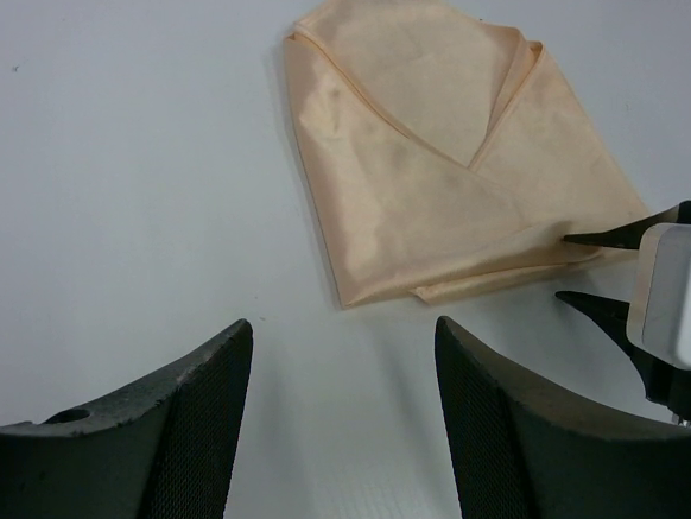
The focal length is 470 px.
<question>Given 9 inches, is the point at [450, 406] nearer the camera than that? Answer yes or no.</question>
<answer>yes</answer>
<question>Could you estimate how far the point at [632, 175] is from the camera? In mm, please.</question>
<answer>387 millimetres</answer>
